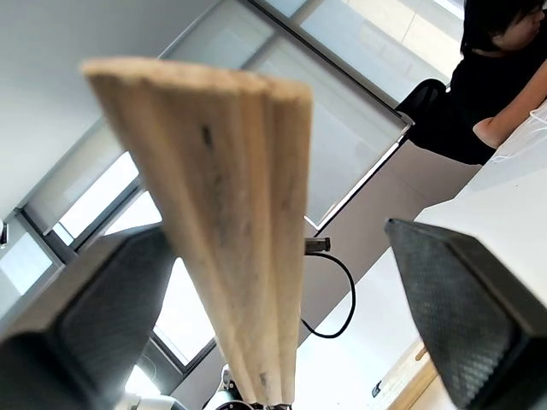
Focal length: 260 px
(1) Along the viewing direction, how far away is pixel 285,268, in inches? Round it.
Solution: 3
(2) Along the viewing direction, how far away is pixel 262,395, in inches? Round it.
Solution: 5
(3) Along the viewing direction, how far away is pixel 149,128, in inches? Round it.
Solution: 2
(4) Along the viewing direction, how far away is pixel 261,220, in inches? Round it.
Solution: 3
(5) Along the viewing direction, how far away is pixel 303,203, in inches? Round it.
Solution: 3
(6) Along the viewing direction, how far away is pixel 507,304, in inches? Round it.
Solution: 2
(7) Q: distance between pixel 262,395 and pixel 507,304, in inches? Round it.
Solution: 5
